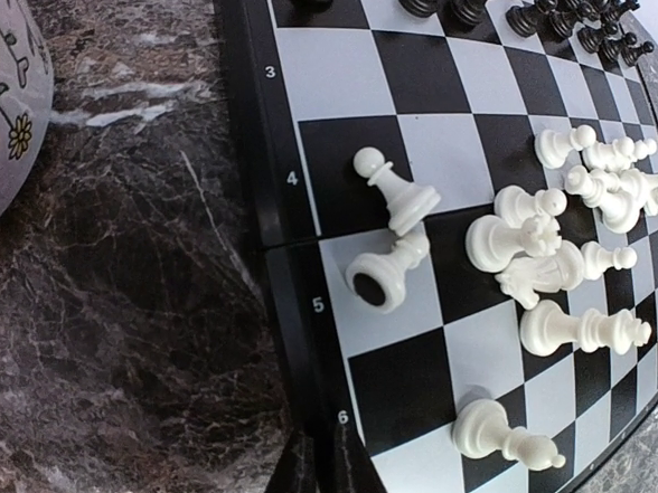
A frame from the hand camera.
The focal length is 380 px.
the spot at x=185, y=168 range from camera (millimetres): 105
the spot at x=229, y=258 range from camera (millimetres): 107
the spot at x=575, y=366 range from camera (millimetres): 129
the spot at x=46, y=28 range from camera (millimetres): 91
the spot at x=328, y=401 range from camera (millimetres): 92
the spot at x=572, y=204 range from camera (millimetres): 132
